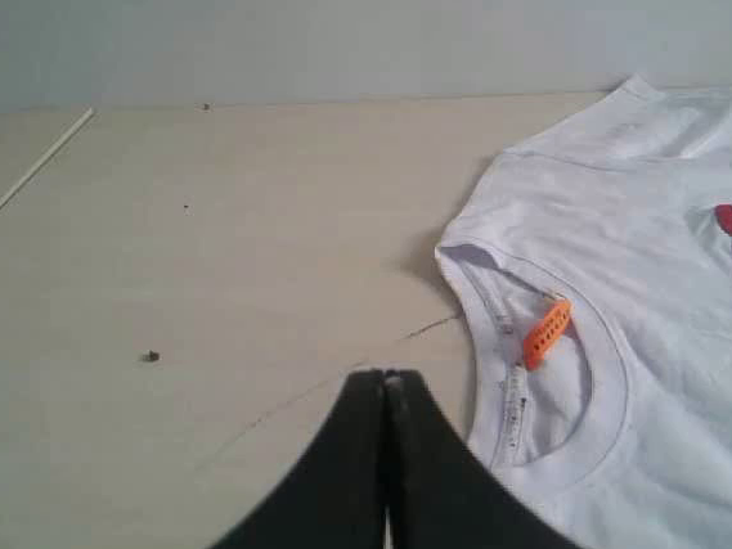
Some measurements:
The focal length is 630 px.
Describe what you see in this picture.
A white garment with an orange object on its neckline lies on a pale wood-toned surface, with a dark gripper at the bottom edge.

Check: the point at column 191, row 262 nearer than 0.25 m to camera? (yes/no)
No

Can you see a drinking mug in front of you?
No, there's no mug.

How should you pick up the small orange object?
Grip it lightly by its sides and lift straight up so you don't pinch the fabric under it.

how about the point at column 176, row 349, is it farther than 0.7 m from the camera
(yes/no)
No

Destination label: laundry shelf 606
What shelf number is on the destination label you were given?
Shelf 606

